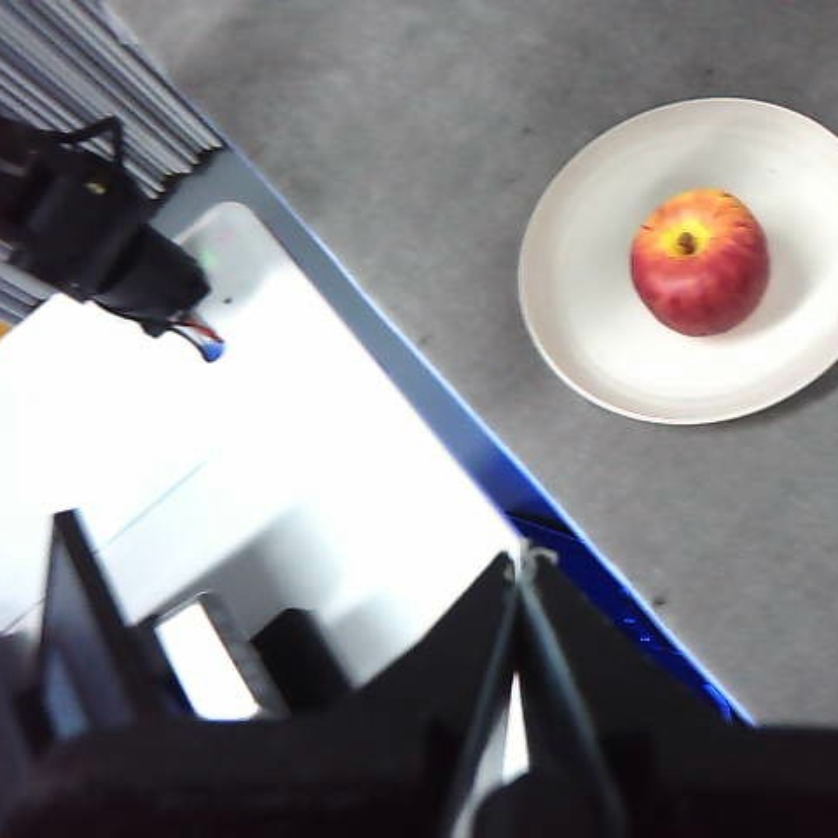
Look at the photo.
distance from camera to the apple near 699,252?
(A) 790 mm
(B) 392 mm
(B) 392 mm
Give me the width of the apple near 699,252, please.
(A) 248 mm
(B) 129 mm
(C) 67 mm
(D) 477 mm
(C) 67 mm
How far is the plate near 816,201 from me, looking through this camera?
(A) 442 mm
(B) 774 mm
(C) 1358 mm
(A) 442 mm
